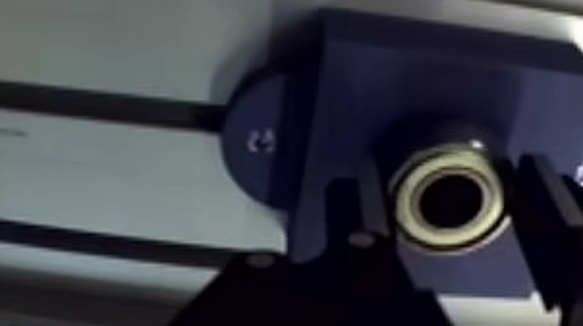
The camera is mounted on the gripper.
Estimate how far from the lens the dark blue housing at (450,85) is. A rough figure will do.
7 in
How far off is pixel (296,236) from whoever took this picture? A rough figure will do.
8 in
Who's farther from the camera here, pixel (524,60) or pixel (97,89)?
pixel (97,89)
